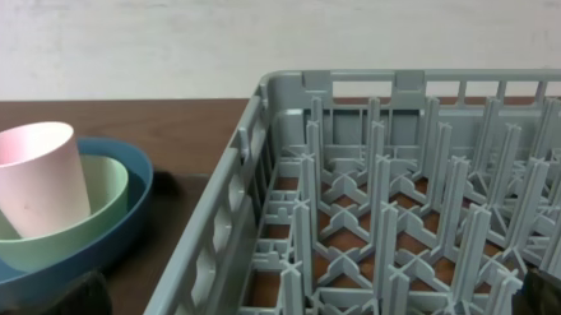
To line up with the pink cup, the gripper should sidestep left.
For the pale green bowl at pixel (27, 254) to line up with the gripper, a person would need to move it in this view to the right.
